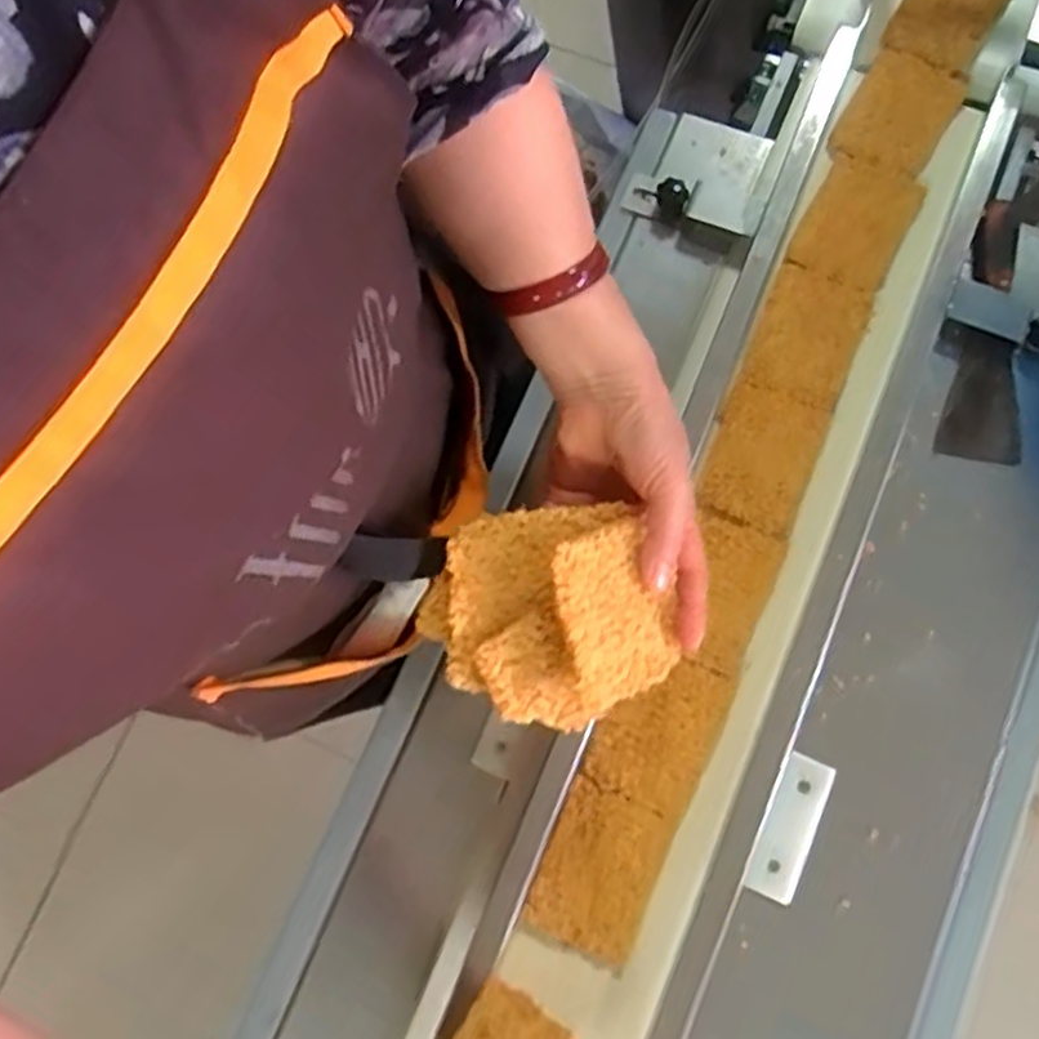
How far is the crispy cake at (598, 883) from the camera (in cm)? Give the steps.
Edges: (629, 800), (568, 951)
True span: about 9.9 cm
Apparent span = sqrt((629 - 568)^2 + (951 - 800)^2) = 163 px
Focal length: about 870 px
Depth = focal length * true span / apparent span = 870 * 9.9 / 163 = 52.8 cm
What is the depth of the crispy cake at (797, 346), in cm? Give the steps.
Edges: (829, 279), (784, 393)
True span: about 8.4 cm
Apparent span = sqrt((829 - 784)^2 + (393 - 279)^2) = 123 px
Depth = focal length * true span / apparent span = 870 * 8.4 / 123 = 59.4 cm
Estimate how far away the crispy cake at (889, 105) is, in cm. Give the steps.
Edges: (924, 60), (872, 165)
True span: about 8.3 cm
Apparent span = sqrt((924 - 872)^2 + (165 - 60)^2) = 117 px
Depth = focal length * true span / apparent span = 870 * 8.3 / 117 = 61.7 cm
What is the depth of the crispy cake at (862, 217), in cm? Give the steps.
Edges: (881, 168), (827, 278)
True span: about 8.6 cm
Apparent span = sqrt((881 - 827)^2 + (278 - 168)^2) = 123 px
Depth = focal length * true span / apparent span = 870 * 8.6 / 123 = 60.8 cm
